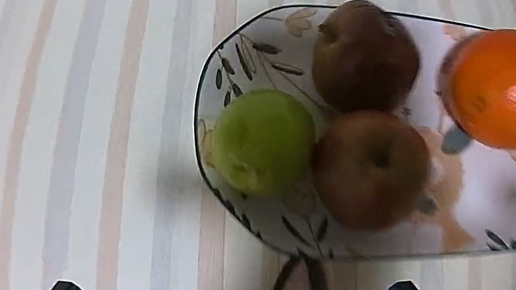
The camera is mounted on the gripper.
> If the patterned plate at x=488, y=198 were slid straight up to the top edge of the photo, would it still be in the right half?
yes
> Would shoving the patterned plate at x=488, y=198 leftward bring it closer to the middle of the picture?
yes
